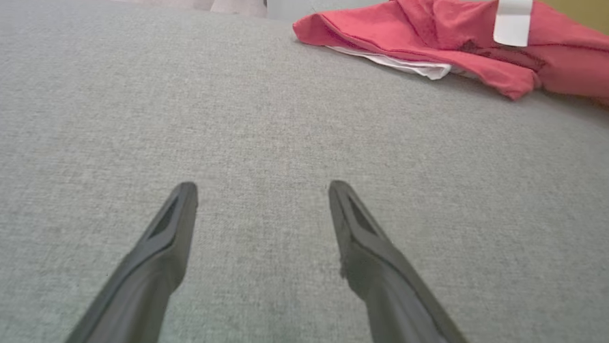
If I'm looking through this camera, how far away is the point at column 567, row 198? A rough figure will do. Around 8 inches.
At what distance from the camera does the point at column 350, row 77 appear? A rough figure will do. The camera is 11 inches from the point at column 350, row 77.
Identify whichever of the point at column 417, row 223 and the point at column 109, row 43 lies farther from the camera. My answer is the point at column 109, row 43.
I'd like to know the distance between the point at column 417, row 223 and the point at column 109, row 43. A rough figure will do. Approximately 10 inches.
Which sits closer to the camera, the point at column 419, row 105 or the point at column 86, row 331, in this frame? That would be the point at column 86, row 331.
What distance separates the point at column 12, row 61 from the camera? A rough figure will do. About 8 inches.
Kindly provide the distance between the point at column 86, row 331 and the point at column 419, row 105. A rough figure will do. Around 10 inches, point to point.
